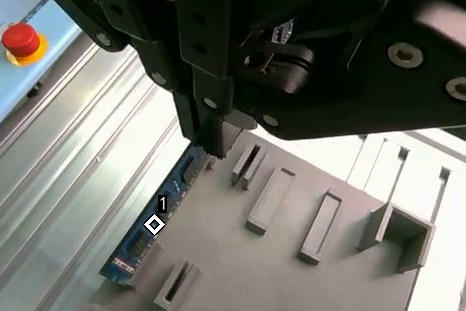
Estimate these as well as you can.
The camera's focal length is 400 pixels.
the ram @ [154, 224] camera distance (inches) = 6.1
